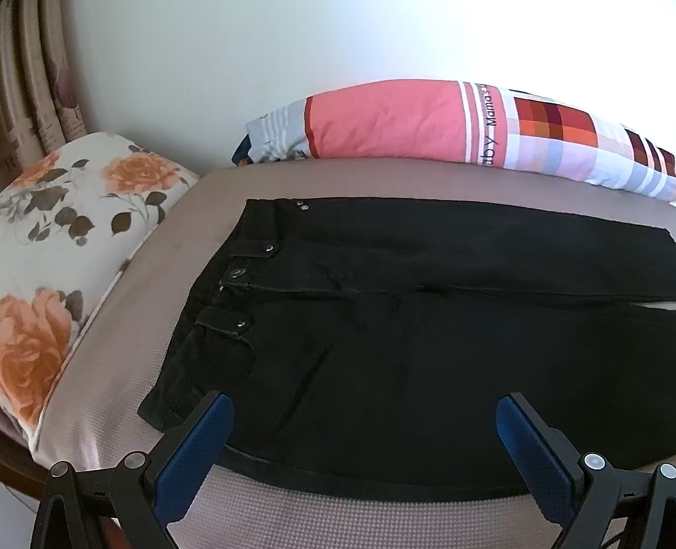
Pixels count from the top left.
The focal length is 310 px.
* **closer to camera (the spot at pixel (317, 163) vs the bed located at (363, 543)):** the bed located at (363, 543)
* **the spot at pixel (525, 373) depth from viewpoint:** 22.7 cm
* **Distance (the bed located at (363, 543), the spot at pixel (317, 163)):** 59.1 cm
* **the spot at pixel (181, 282) distance from lens:** 37.8 cm
* **depth reading for the spot at pixel (96, 261):** 38.1 cm
